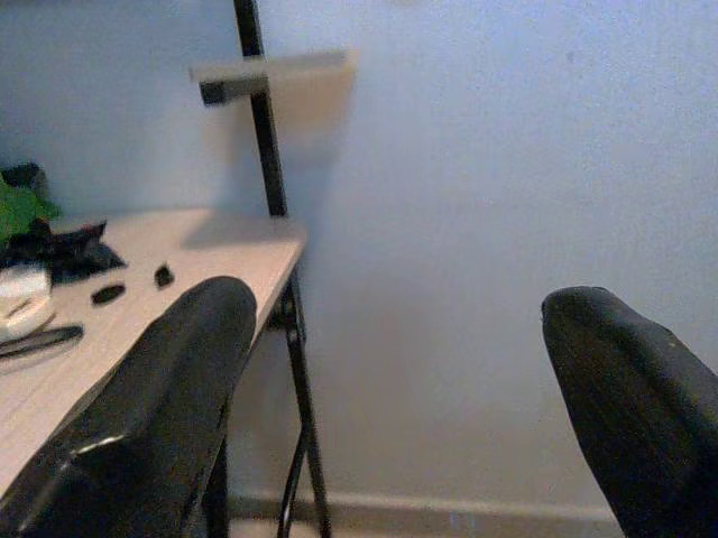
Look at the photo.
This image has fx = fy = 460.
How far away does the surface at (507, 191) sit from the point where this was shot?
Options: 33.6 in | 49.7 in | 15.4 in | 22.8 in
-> 22.8 in
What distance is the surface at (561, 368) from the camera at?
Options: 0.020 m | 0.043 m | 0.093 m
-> 0.093 m
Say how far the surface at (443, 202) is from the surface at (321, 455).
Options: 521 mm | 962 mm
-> 521 mm
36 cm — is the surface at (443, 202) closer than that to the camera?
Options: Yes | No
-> No
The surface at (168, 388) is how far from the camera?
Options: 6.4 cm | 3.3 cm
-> 6.4 cm
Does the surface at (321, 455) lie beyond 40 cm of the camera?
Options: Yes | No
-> Yes
